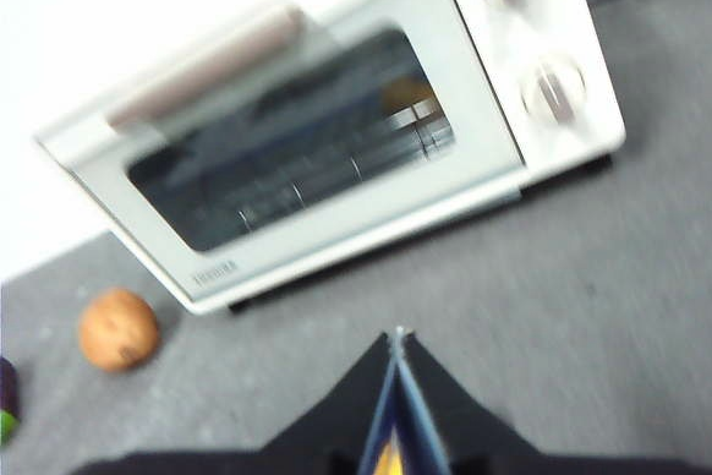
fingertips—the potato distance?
0.424 metres

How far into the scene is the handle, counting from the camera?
0.317 metres

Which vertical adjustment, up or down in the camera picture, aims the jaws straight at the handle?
Up

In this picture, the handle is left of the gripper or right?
Left

